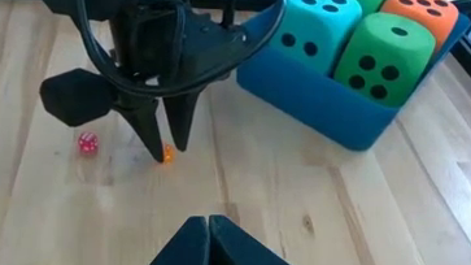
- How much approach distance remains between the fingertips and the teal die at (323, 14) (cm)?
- 38 centimetres
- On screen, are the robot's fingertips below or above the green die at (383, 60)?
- below
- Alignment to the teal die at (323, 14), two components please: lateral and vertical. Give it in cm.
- 15 centimetres right, 5 centimetres up
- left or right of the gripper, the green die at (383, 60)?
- right
